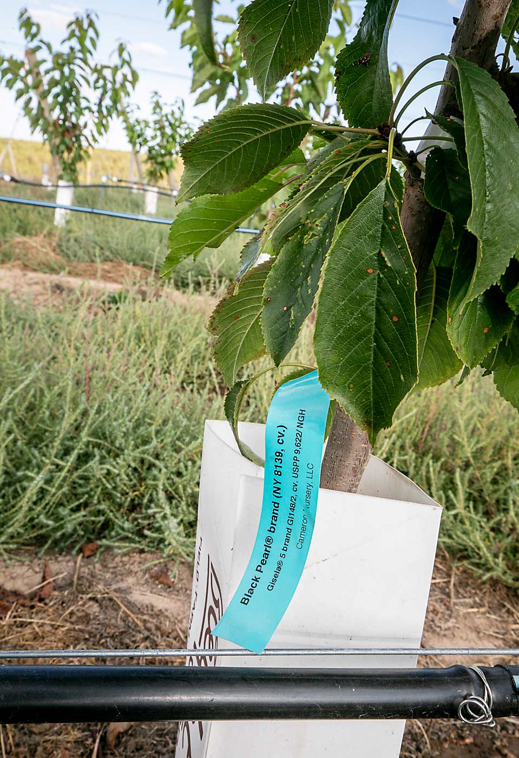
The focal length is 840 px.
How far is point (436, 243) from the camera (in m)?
0.46
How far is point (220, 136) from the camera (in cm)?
40.6
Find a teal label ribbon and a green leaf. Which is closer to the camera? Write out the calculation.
Teal label ribbon: at (280, 515), depth ≈ 44.7 cm
Green leaf: at (368, 314), depth ≈ 37.5 cm
Compare the depths: 37.5 < 44.7
Answer: green leaf
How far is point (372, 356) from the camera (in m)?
0.37
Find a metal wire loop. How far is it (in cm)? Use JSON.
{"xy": [477, 705], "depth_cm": 43.0}
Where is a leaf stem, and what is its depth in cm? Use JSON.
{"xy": [409, 80], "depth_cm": 42.7}
